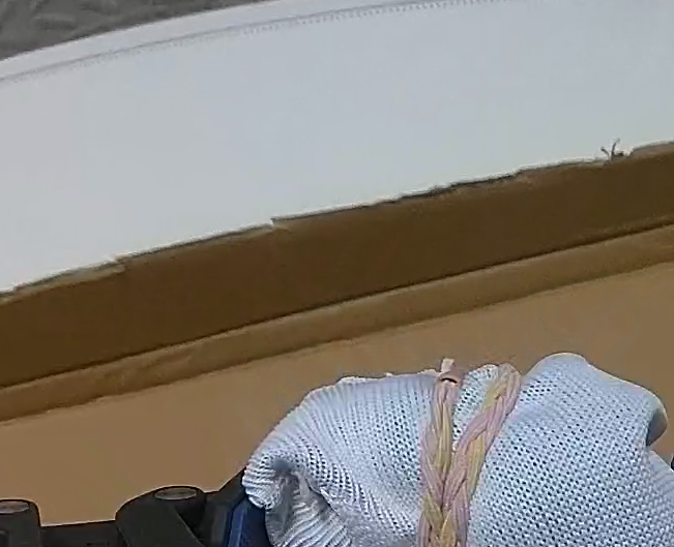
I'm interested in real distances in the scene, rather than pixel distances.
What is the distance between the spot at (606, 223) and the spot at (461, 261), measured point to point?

42 millimeters

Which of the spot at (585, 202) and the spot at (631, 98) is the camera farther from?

The spot at (631, 98)

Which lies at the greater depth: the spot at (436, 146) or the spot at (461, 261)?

The spot at (436, 146)

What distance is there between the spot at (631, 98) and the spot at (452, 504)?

209 millimeters

